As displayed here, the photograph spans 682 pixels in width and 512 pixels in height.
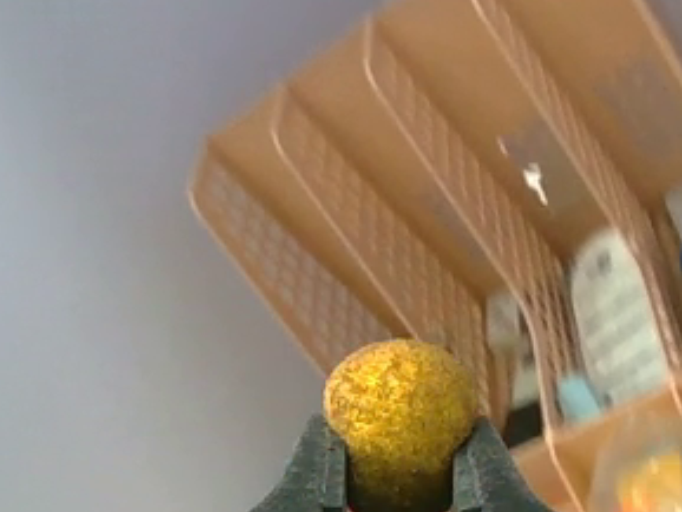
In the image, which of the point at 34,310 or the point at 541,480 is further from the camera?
the point at 34,310

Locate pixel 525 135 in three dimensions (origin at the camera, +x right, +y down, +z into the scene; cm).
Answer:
(13.8, -8.9, 69.3)

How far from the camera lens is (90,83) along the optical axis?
0.702 m

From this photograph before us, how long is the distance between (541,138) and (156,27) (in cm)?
30.0

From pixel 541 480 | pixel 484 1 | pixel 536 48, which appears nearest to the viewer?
pixel 541 480

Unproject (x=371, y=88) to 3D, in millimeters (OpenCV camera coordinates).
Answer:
(23, -119, 678)

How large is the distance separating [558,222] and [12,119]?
16.12 inches

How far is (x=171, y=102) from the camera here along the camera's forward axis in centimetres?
73.4

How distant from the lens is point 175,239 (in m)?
0.744

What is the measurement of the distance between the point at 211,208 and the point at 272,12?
189 mm

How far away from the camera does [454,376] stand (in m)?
0.133

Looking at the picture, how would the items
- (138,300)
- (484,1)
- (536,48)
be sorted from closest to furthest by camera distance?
(484,1) → (536,48) → (138,300)

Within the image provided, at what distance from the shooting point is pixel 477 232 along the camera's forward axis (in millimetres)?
618

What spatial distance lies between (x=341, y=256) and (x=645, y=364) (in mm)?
269

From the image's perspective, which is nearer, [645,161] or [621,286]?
[621,286]

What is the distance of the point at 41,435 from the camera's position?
700 millimetres

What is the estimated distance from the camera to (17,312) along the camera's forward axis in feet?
2.247

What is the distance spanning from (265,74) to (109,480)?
0.347 m

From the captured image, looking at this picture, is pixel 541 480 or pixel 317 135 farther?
pixel 317 135

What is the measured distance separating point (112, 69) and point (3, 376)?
0.779ft

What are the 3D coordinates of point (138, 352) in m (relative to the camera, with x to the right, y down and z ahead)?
(-0.157, 0.076, 0.734)

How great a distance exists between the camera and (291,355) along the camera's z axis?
80.3 centimetres

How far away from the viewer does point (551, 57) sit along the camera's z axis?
66.2 centimetres
